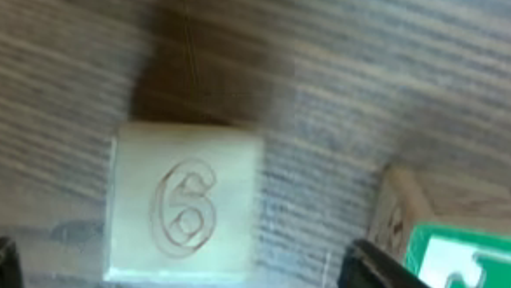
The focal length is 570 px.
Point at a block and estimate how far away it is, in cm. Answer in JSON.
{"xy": [185, 175], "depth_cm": 12.0}
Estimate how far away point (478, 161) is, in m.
0.14
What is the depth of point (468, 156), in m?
0.14
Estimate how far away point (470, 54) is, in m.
0.13
